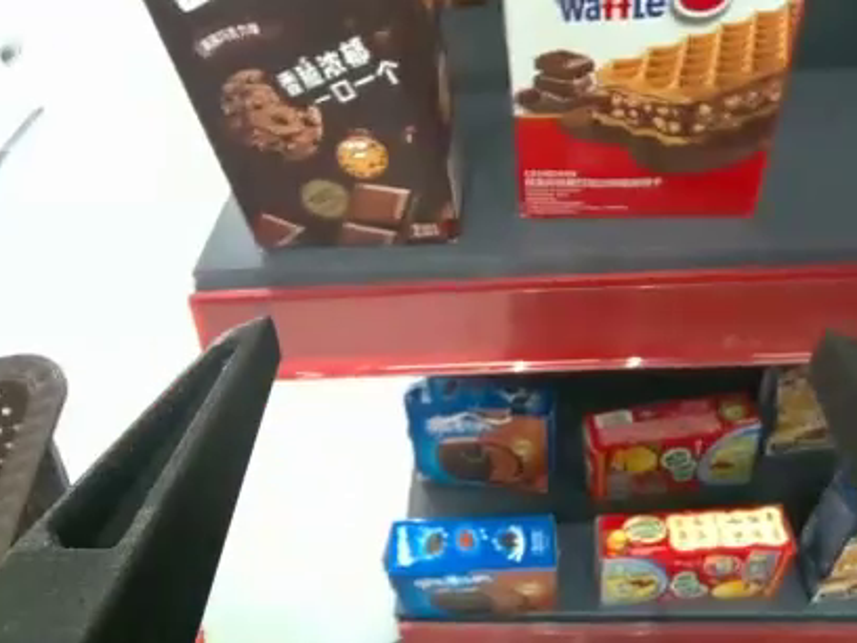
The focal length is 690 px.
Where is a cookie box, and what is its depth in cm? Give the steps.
Position in the image: (473, 566)
Opposite edges: (387, 570), (555, 563)
Size in the image = sqrt((555 - 387)^2 + (570 - 563)^2) = 168 px
Actual size: about 12.5 cm
Depth = focal length * actual size / size in the image = 690 * 12.5 / 168 = 51.3 cm
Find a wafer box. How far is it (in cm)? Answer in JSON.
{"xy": [650, 76], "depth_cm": 22.3}
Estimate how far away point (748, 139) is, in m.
0.239
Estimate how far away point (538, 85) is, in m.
0.231
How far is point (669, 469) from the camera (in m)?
0.570
